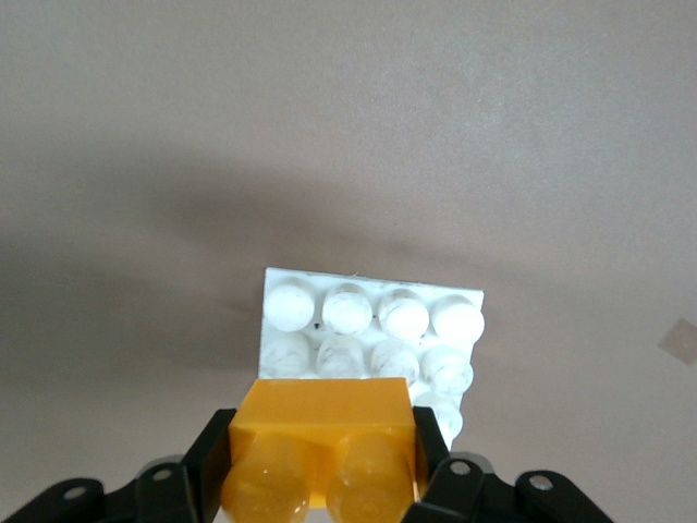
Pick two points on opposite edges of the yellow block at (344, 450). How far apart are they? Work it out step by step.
Real size ≈ 6.1 cm
Opposite edges: (231, 450), (414, 450)
Size in pixels = 414 − 231 = 183 px
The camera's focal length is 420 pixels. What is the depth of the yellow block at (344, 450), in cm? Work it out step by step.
Depth = focal length × real size ÷ size in pixels = 420 × 6.1 ÷ 183 = 14.0 cm
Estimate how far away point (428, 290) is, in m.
0.243
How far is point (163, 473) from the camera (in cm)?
11.1
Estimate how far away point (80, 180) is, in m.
0.225
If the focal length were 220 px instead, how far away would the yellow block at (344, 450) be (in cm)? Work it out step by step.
Depth = focal length × real size ÷ size in pixels = 220 × 6.1 ÷ 183 = 7.3 cm
